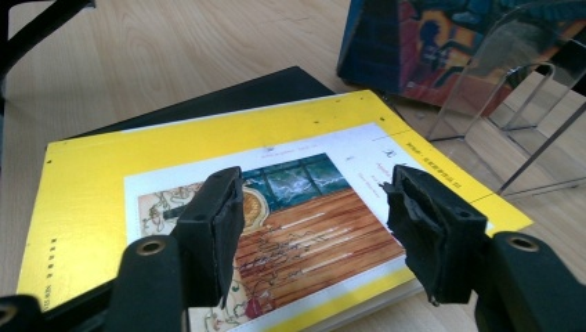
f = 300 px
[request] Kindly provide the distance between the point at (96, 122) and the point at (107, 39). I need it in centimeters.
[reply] ~16.1 centimeters
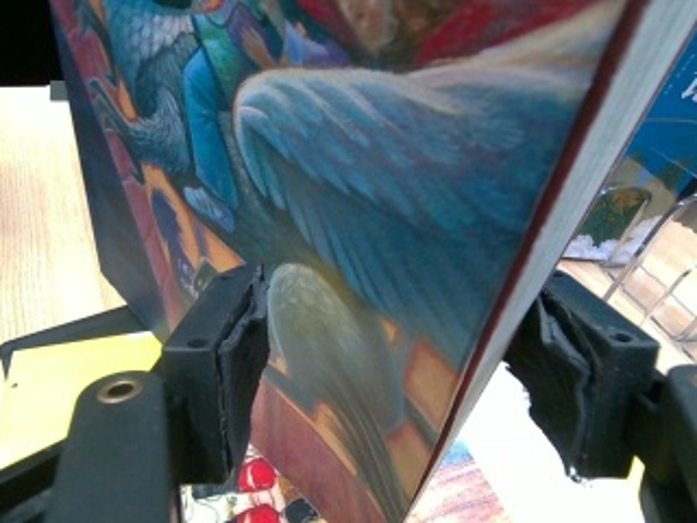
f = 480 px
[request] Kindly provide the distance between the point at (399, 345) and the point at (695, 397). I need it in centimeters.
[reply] ~4.1 centimeters
